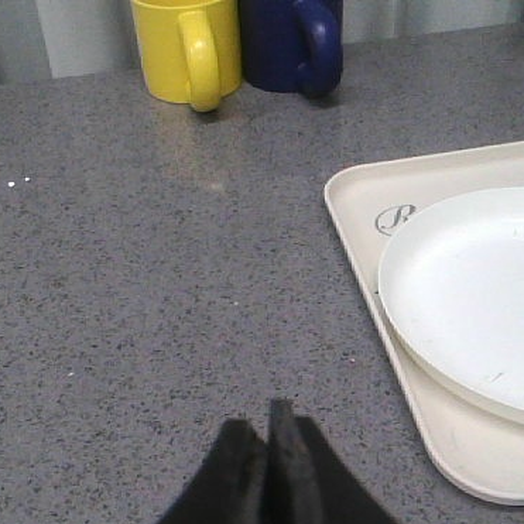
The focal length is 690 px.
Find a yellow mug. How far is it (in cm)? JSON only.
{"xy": [189, 52], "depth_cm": 52.5}
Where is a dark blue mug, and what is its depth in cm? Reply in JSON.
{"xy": [290, 36], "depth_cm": 55.9}
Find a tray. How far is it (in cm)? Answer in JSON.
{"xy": [500, 459], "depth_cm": 31.0}
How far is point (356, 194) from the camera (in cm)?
47.2
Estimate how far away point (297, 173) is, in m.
0.50
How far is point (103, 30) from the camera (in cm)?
63.2
